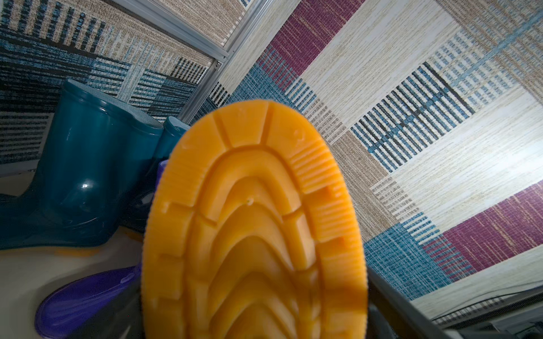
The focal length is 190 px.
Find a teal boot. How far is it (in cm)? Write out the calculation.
Position in the image: (102, 138)
Edge pixels: (43, 245), (119, 101)
Size in the image = √((119 − 43)² + (245 − 101)²) = 163 px
Actual size ≈ 25.9 cm
Depth = focal length × actual size / size in the image = 190 × 25.9 / 163 = 30.2 cm
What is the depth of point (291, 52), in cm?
55.1
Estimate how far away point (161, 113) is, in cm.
61.5
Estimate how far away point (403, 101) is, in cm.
48.2
